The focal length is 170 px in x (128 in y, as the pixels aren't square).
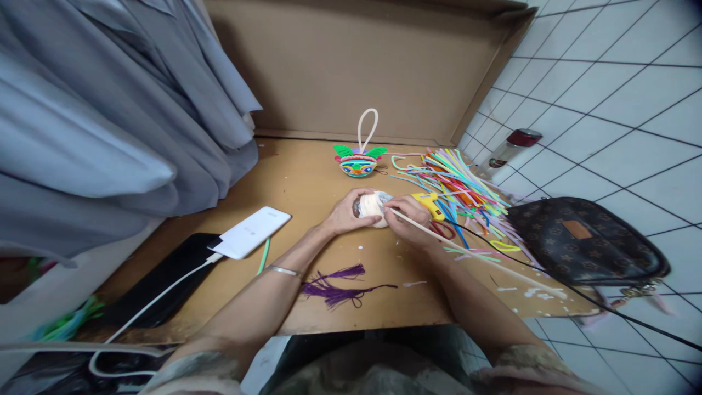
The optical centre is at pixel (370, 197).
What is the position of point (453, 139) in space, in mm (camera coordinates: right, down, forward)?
(375, -348, 776)

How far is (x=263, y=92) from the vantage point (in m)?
0.620

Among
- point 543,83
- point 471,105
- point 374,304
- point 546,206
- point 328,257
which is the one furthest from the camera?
point 471,105

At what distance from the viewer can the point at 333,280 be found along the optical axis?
30.2cm

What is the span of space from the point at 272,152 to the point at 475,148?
2.532 feet

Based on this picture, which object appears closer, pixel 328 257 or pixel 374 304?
pixel 374 304

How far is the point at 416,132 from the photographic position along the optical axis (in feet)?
2.556

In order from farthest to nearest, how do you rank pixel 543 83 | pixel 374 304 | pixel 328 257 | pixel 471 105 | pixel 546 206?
pixel 471 105 → pixel 543 83 → pixel 546 206 → pixel 328 257 → pixel 374 304

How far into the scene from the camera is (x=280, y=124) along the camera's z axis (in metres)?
0.660

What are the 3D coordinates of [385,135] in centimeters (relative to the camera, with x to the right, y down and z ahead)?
(6.8, -37.4, 77.8)

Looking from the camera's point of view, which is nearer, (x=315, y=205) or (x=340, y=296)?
(x=340, y=296)

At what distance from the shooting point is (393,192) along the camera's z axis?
19.18 inches

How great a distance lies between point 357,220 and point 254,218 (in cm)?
22.2

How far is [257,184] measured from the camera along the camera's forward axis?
46.5cm

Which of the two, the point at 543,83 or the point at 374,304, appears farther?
the point at 543,83

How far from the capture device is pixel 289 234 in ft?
1.207

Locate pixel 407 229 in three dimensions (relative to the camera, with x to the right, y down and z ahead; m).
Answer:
(0.061, 0.071, 0.285)

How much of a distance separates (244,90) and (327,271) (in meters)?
0.621

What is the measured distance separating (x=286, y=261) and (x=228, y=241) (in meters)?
0.138

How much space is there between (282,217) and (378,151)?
12.70 inches

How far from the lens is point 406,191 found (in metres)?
0.491

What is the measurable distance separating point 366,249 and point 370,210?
0.367ft

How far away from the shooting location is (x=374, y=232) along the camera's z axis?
1.263 feet
